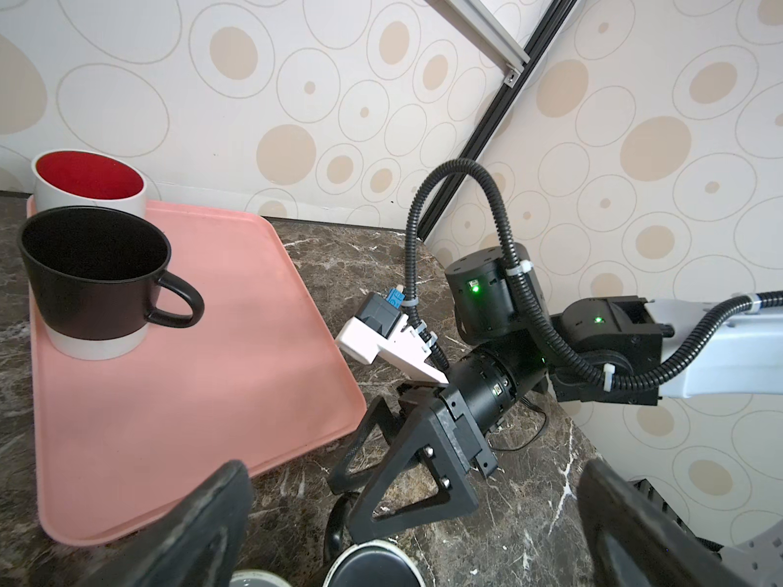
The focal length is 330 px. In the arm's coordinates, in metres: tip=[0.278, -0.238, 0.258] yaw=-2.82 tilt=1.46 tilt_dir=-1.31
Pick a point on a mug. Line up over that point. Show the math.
Mug: pixel (95, 253)
Where the gripper would land: below the image
Gap right in the image ≈ -0.223 m
Gap up in the image ≈ 0.217 m
Image right, in the arm's axes = (cos(yaw), sin(yaw)) = (cos(-2.82), sin(-2.82)) = (-0.949, -0.316)
Image up, in the arm's axes = (-sin(yaw), cos(yaw)) = (0.316, -0.949)
Move = gap right × image right + gap up × image up = -0.223 × (-0.949, -0.316) + 0.217 × (0.316, -0.949) = (0.280, -0.135) m
New position = tip + move = (0.278, -0.238) + (0.280, -0.135) = (0.558, -0.373) m
Distance to move = √(0.280² + (-0.135)²) = 0.311 m
Lined up already (within 0.02 m)? 0.311 ≥ 0.02, so no
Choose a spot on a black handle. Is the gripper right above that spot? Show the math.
Black handle: pixel (170, 280)
Where the gripper would land: below the image
Gap right in the image ≈ -0.152 m
Gap up in the image ≈ 0.194 m
Image right, in the arm's axes = (cos(yaw), sin(yaw)) = (cos(-2.82), sin(-2.82)) = (-0.949, -0.316)
Image up, in the arm's axes = (-sin(yaw), cos(yaw)) = (0.316, -0.949)
Move = gap right × image right + gap up × image up = -0.152 × (-0.949, -0.316) + 0.194 × (0.316, -0.949) = (0.206, -0.136) m
New position = tip + move = (0.278, -0.238) + (0.206, -0.136) = (0.484, -0.374) m
Distance to move = √(0.206² + (-0.136)²) = 0.247 m
Lined up (within 0.02 m)? 0.247 ≥ 0.02, so no
